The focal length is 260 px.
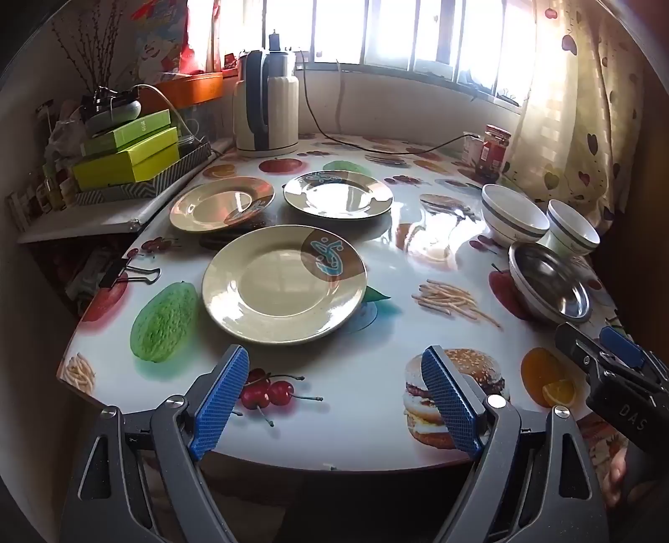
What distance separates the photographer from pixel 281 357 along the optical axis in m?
0.184

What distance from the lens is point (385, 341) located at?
19.8 cm

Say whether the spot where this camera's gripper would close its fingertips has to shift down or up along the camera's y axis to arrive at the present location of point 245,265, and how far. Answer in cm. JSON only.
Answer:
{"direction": "up", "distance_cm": 5.0}

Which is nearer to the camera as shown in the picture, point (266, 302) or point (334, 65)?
point (266, 302)

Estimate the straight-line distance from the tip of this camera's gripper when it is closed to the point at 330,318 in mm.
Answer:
69

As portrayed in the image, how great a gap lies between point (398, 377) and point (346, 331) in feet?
0.182

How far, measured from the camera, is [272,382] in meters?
0.169

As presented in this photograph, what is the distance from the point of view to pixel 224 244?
27.6cm

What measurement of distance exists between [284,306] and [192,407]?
0.149 meters

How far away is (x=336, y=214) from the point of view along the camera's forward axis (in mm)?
302

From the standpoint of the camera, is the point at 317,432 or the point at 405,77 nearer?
the point at 317,432

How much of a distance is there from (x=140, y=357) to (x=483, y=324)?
31.1cm

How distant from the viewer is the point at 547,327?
20.6 cm

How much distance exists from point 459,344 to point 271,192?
28.8 centimetres

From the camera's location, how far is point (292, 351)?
0.615 ft

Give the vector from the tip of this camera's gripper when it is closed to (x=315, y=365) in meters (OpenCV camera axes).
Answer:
(-0.012, 0.027, 0.050)

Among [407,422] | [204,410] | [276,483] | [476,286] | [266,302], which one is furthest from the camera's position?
[476,286]

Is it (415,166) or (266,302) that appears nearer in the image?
(266,302)

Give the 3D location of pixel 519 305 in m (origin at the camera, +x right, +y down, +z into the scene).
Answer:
(0.206, 0.028, 0.229)

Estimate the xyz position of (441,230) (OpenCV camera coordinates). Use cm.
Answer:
(14.6, -6.7, 31.8)

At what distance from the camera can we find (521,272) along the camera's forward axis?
0.244 m

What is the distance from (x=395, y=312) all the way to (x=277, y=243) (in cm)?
14.0

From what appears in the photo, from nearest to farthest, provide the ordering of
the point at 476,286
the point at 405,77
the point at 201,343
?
1. the point at 201,343
2. the point at 476,286
3. the point at 405,77

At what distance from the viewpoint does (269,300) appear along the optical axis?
0.217m

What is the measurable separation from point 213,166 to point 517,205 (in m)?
0.563

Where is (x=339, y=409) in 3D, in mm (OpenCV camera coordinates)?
(5, 87, 157)

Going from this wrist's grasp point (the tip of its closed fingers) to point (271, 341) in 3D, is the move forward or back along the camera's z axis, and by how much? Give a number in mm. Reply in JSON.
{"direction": "forward", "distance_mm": 47}
